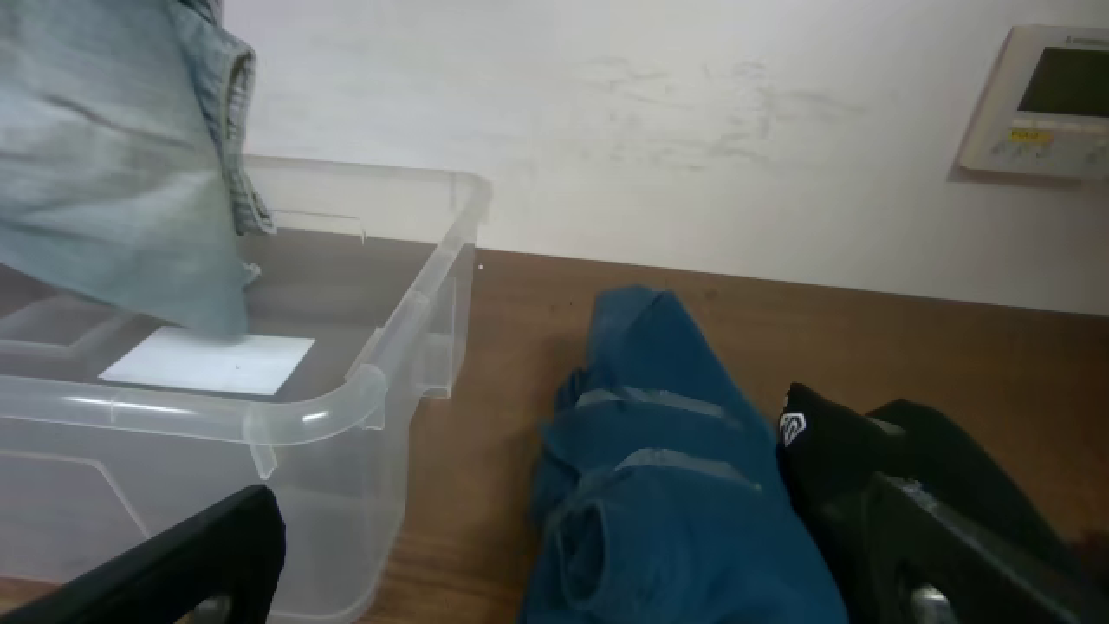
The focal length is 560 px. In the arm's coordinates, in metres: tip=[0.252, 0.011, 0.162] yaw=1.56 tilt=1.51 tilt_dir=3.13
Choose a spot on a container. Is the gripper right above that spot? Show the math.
Container: pixel (125, 456)
Going straight down, the gripper lands: below the image
Offset right in the image ≈ -0.147 m
Offset up in the image ≈ 0.081 m
Image right, in the arm's axes = (cos(yaw), sin(yaw)) = (cos(1.56), sin(1.56)) = (0.011, 1.000)
Image up, in the arm's axes = (-sin(yaw), cos(yaw)) = (-1.000, 0.011)
Move = offset right * image right + offset up * image up = -0.147 * (0.011, 1.000) + 0.081 * (-1.000, 0.011) = (-0.083, -0.146) m
Target = tip + move = (0.252, 0.011) + (-0.083, -0.146) = (0.169, -0.135) m
Distance to move = sqrt((-0.083)^2 + (-0.146)^2) = 0.168 m
Lined up (within 0.02 m)? 0.168 >= 0.02, so no
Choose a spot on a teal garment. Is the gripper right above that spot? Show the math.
Teal garment: pixel (680, 546)
Going straight down, the gripper lands: below the image
Offset right in the image ≈ 0.052 m
Offset up in the image ≈ 0.070 m
Image right, in the arm's axes = (cos(yaw), sin(yaw)) = (cos(1.56), sin(1.56)) = (0.011, 1.000)
Image up, in the arm's axes = (-sin(yaw), cos(yaw)) = (-1.000, 0.011)
Move = offset right * image right + offset up * image up = 0.052 * (0.011, 1.000) + 0.070 * (-1.000, 0.011) = (-0.069, 0.053) m
Target = tip + move = (0.252, 0.011) + (-0.069, 0.053) = (0.183, 0.064) m
Distance to move = sqrt((-0.069)^2 + 0.053^2) = 0.087 m
Lined up (within 0.02 m)? 0.087 >= 0.02, so no
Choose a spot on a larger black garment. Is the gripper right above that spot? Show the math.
Larger black garment: pixel (903, 442)
Going straight down, the gripper lands: below the image
Offset right in the image ≈ 0.201 m
Offset up in the image ≈ 0.169 m
Image right, in the arm's axes = (cos(yaw), sin(yaw)) = (cos(1.56), sin(1.56)) = (0.011, 1.000)
Image up, in the arm's axes = (-sin(yaw), cos(yaw)) = (-1.000, 0.011)
Move = offset right * image right + offset up * image up = 0.201 * (0.011, 1.000) + 0.169 * (-1.000, 0.011) = (-0.167, 0.203) m
Target = tip + move = (0.252, 0.011) + (-0.167, 0.203) = (0.085, 0.214) m
Distance to move = sqrt((-0.167)^2 + 0.203^2) = 0.263 m
Lined up (within 0.02 m)? 0.263 >= 0.02, so no
